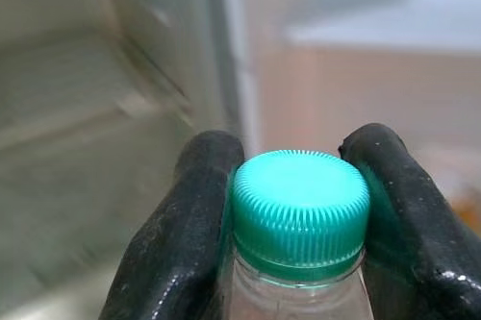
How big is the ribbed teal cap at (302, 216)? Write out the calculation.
Real size ≈ 2.6 cm
Endpoints: (234, 216), (367, 216)
Size in pixels = 367 - 234 = 133 px
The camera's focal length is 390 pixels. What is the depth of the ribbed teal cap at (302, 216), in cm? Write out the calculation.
Depth = focal length × real size / size in pixels = 390 × 2.6 / 133 = 7.6 cm
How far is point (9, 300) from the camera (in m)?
0.45
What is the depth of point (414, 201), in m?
0.07
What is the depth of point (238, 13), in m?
0.27
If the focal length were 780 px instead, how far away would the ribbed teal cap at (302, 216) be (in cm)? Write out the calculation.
Depth = focal length × real size / size in pixels = 780 × 2.6 / 133 = 15.2 cm
